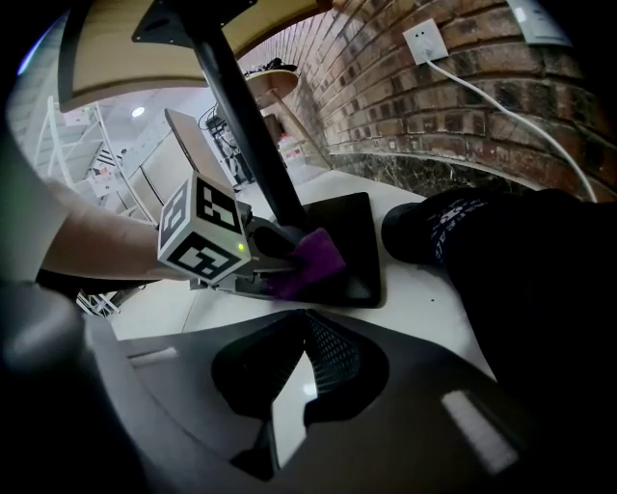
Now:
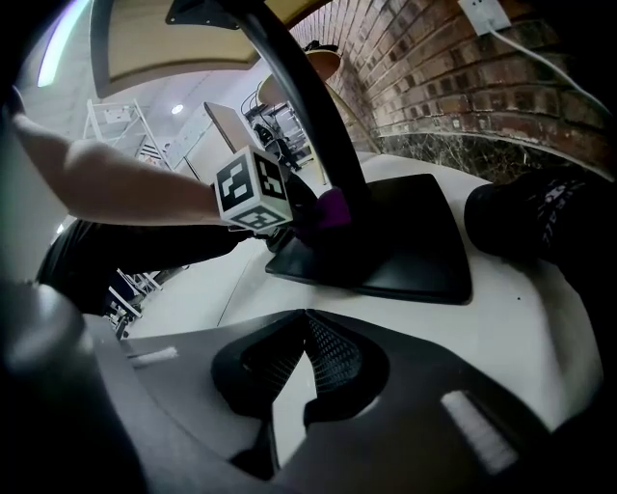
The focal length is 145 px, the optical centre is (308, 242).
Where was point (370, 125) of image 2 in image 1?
[322, 143]
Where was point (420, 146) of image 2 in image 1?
[362, 164]
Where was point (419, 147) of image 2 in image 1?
[361, 165]
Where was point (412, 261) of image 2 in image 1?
[334, 274]
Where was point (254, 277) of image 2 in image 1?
[209, 294]
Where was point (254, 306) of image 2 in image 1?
[210, 321]
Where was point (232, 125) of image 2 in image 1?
[192, 136]
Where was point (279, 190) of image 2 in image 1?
moved
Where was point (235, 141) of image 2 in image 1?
[193, 152]
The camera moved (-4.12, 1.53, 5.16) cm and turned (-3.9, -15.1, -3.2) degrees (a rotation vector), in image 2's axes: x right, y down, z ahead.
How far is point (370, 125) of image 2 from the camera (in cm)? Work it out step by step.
In image 1: (322, 143)
Lens distortion: too large to triangulate
Depth by eye: about 82.4 cm
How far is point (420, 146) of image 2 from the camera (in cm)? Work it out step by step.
In image 1: (362, 164)
Lens distortion: too large to triangulate
Depth by eye: about 45.4 cm
